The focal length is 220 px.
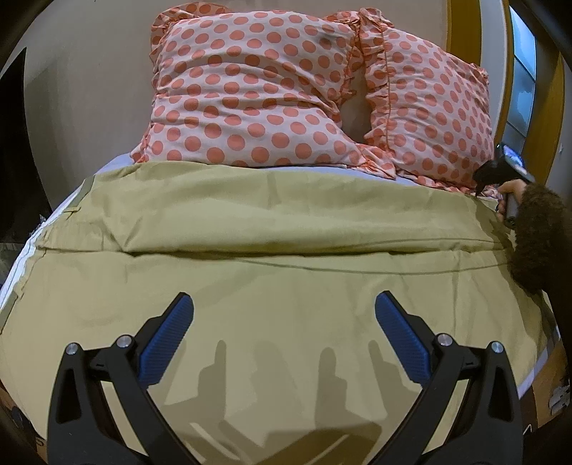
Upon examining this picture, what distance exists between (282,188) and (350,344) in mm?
203

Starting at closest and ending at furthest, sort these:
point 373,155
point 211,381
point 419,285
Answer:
point 211,381
point 419,285
point 373,155

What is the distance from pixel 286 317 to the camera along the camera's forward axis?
0.160 metres

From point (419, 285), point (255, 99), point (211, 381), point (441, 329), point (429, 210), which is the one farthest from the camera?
point (255, 99)

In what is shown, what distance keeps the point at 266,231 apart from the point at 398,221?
0.178m

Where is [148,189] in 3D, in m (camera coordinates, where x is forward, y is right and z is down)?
(0.258, -0.190, -0.061)

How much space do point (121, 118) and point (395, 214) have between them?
2.269 ft

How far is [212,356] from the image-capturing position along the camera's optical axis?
0.129 metres

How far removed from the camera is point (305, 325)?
0.507ft

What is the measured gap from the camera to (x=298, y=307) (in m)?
0.167

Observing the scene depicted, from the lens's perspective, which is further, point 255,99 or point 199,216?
point 255,99

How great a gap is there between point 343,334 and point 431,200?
0.284 meters

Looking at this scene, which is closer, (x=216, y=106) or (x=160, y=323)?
(x=160, y=323)

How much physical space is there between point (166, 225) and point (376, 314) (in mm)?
197

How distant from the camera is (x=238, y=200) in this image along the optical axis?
262 mm

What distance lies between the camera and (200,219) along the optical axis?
8.03 inches

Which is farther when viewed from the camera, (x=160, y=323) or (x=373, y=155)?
(x=373, y=155)

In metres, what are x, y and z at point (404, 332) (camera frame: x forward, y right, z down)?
(0.075, 0.049, 0.041)

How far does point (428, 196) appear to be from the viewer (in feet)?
1.002

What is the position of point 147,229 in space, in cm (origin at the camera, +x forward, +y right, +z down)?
(19.1, -13.9, -0.4)

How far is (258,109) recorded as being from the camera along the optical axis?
349 mm

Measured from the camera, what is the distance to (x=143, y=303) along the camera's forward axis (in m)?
0.148

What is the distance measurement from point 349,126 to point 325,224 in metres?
0.419
